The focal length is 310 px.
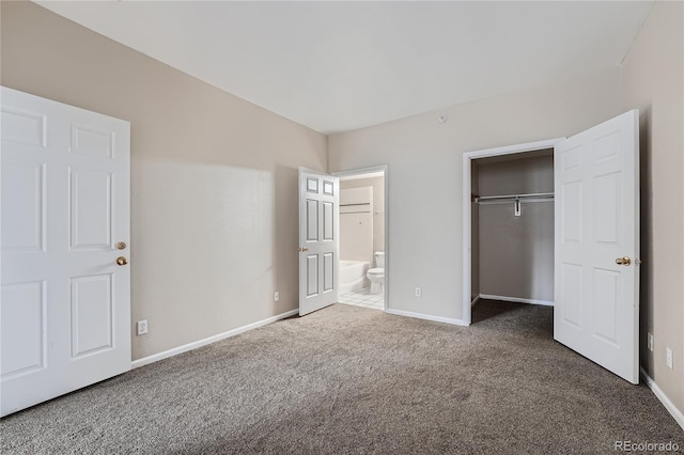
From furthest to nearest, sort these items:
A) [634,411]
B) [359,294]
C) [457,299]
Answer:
1. [359,294]
2. [457,299]
3. [634,411]

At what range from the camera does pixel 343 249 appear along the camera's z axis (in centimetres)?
673

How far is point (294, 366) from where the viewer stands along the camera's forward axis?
2.59 metres

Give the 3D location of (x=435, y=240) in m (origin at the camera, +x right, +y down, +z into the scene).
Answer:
(1.15, 0.16, 3.81)

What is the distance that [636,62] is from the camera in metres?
2.45

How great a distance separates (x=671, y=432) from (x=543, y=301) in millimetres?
3164

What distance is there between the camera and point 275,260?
3889 mm

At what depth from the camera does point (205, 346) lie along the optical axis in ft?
9.97

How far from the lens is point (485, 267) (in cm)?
517

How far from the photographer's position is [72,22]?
224cm

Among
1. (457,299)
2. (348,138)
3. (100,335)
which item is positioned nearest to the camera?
(100,335)

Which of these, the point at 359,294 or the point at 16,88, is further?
the point at 359,294

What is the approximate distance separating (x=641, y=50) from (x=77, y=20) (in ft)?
13.6

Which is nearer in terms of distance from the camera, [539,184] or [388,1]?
[388,1]

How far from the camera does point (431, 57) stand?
2.66 metres

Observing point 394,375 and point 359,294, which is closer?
point 394,375

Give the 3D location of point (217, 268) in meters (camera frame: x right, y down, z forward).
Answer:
(-1.29, 0.43, 3.22)

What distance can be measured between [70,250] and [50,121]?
2.84 ft

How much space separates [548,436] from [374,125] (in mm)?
3708

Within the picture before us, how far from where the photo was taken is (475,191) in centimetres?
493

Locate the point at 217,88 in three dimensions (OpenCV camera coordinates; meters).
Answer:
(-1.29, -1.45, 3.22)

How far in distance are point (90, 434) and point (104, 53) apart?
262cm

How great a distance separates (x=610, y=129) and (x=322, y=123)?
10.1ft
